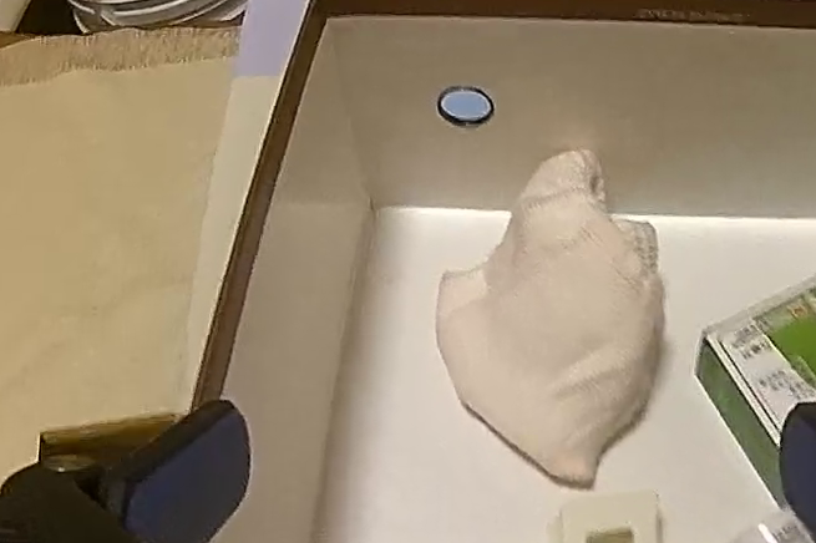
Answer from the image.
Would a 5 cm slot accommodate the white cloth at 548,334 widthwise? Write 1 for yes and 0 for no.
0

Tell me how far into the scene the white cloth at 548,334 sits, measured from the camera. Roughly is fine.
about 30 cm

